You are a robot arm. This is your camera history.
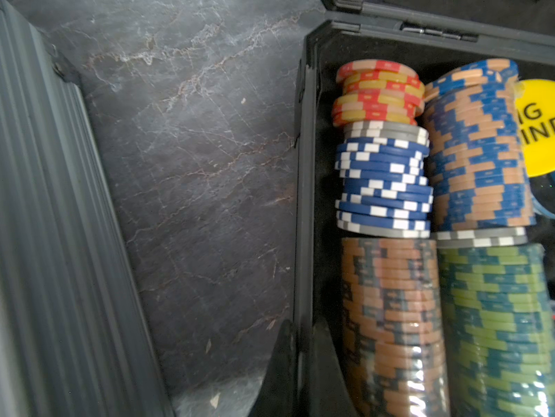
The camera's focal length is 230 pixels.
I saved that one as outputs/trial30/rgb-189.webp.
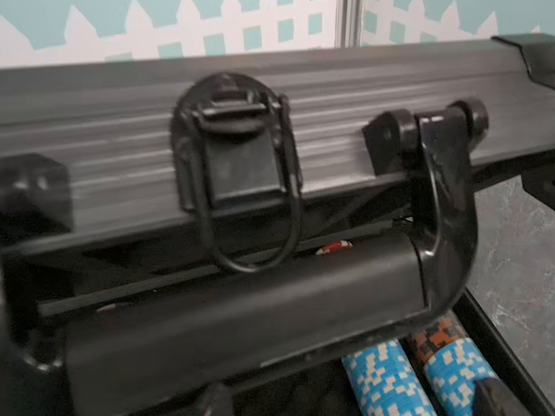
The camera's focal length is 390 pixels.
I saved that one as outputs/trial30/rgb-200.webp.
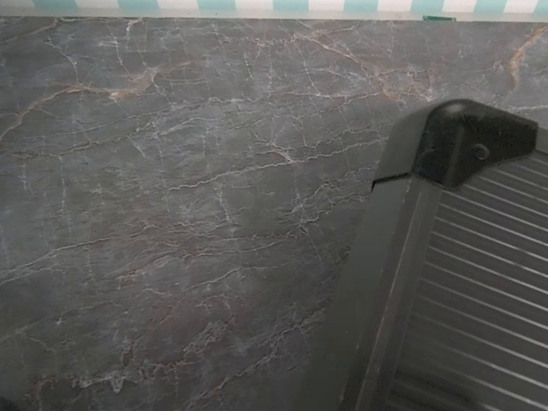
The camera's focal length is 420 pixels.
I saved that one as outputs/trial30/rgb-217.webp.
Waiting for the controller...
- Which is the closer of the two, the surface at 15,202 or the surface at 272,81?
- Going with the surface at 15,202.
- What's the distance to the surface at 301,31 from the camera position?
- Maybe 315 millimeters.
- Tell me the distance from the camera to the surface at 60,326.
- I'd estimate 216 millimeters.
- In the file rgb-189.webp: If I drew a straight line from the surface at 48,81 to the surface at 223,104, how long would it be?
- roughly 81 millimeters
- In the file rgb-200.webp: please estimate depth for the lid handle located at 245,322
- Roughly 100 millimeters from the viewpoint.
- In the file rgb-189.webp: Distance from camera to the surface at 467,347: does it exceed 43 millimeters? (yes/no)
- yes
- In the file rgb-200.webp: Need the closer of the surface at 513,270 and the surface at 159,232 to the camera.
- That's the surface at 159,232.
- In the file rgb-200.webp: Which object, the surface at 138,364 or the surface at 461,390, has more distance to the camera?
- The more distant is the surface at 461,390.
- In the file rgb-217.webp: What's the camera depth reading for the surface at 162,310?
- Somewhere near 216 millimeters.
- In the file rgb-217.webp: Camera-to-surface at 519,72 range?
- 288 millimeters or so.
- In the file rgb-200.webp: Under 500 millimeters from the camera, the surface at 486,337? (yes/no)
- yes
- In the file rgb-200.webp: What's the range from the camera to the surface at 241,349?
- The depth is 100 millimeters.
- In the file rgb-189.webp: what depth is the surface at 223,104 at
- 148 millimeters or so.
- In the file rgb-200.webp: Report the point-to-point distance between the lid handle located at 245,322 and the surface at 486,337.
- About 231 millimeters, straight-line.
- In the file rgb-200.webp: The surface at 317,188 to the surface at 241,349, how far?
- Around 44 millimeters, point to point.
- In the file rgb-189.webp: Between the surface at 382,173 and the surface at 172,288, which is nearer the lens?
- the surface at 382,173
